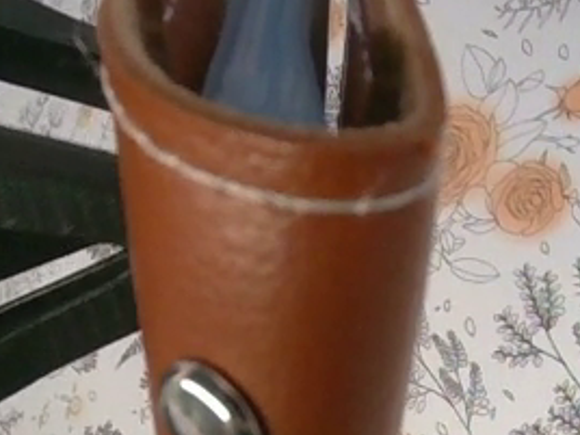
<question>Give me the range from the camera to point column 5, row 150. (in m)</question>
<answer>It's about 0.121 metres away.</answer>
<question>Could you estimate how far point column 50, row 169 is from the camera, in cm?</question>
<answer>12.1 centimetres.</answer>
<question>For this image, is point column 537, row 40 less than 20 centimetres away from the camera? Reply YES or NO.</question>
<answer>NO.</answer>
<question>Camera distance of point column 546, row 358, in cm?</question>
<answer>30.3 centimetres, roughly.</answer>
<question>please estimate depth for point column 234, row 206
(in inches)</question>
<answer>The depth is 1.5 inches.</answer>
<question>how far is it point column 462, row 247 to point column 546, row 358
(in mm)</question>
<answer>The distance is about 54 millimetres.</answer>
